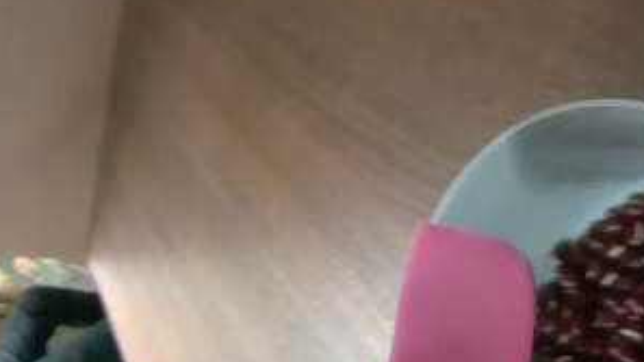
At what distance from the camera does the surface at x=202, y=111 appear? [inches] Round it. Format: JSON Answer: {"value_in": 24}
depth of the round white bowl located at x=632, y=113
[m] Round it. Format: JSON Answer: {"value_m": 0.15}
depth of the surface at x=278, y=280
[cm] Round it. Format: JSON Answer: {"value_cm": 47}
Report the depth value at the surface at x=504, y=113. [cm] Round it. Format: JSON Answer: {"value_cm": 30}
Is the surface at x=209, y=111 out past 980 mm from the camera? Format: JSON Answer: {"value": false}
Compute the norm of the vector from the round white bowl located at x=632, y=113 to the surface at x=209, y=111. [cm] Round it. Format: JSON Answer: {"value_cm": 49}
